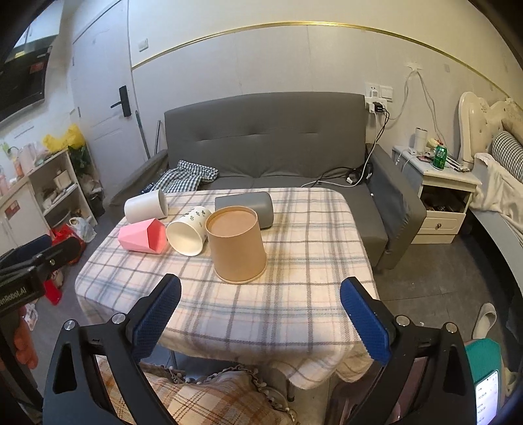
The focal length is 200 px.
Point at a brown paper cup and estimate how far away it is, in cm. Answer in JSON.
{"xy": [236, 244], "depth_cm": 25.6}
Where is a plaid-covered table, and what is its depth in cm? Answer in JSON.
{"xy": [304, 229], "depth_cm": 38.2}
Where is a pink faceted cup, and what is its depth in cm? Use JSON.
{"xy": [144, 236], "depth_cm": 32.5}
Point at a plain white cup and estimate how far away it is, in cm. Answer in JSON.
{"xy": [146, 207], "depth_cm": 41.9}
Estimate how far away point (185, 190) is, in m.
0.929
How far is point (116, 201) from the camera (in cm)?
82.3
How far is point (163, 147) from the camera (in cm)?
124.4
